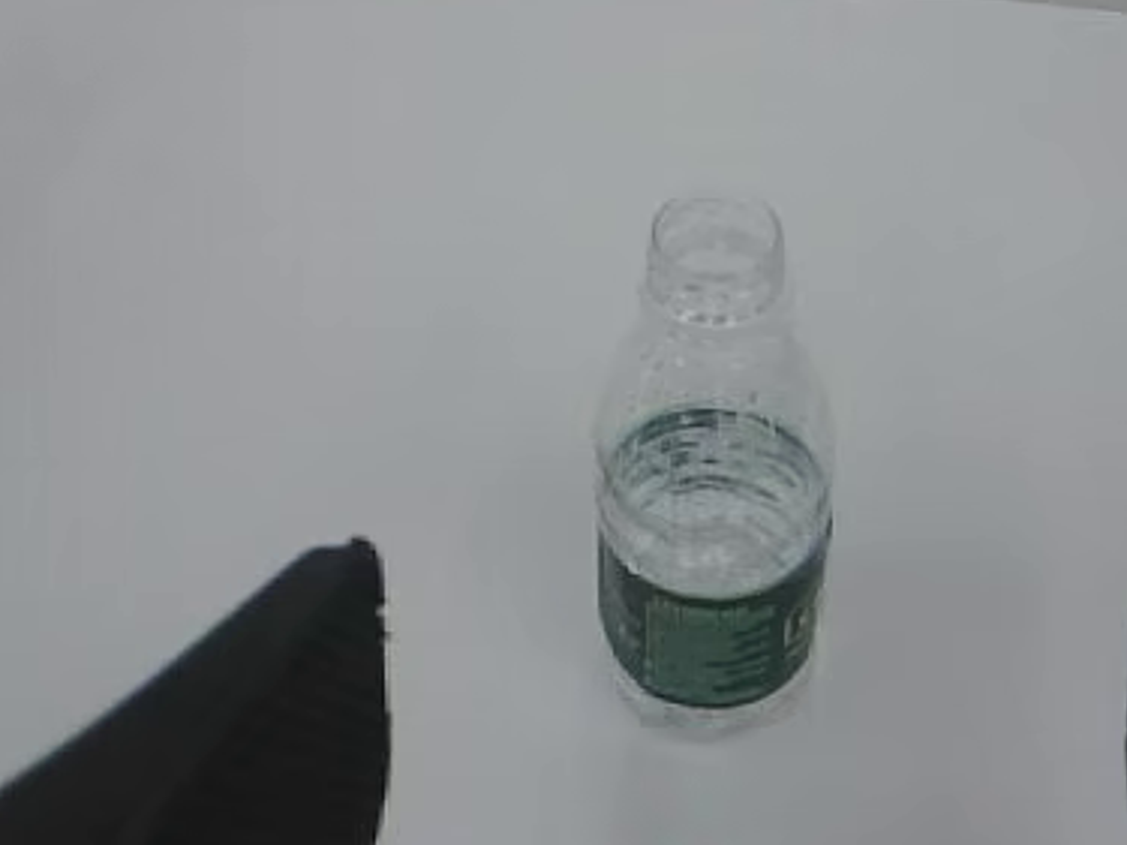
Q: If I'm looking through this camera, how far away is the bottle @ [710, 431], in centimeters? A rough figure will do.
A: 34
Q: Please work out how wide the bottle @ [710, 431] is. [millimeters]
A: 57
